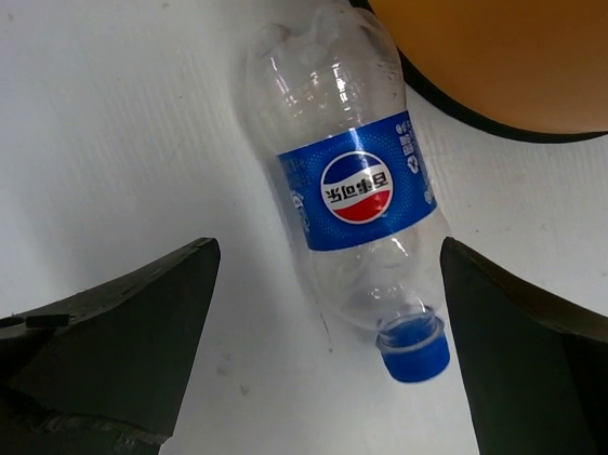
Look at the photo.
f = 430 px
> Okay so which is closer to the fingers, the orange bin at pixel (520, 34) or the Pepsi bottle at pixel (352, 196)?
the Pepsi bottle
